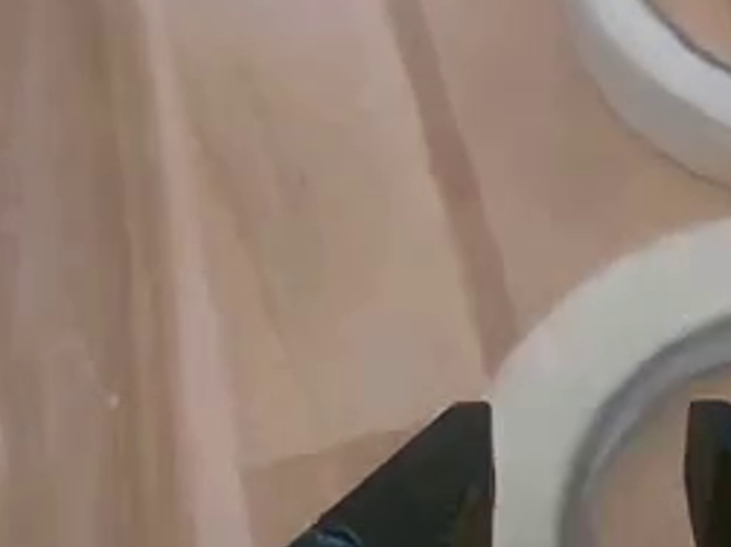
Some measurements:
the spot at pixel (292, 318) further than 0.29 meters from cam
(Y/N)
N
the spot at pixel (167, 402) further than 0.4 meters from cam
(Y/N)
N
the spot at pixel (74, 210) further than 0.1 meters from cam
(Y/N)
Y
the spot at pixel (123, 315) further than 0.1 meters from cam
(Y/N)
Y
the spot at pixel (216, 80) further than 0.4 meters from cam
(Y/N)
N
